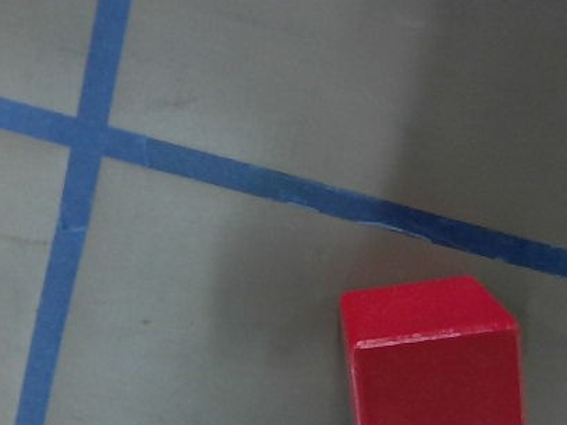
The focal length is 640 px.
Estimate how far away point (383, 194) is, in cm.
21.0
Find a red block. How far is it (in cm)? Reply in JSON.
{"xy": [431, 344], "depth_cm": 16.6}
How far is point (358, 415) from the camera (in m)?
0.172
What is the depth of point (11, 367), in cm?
21.5
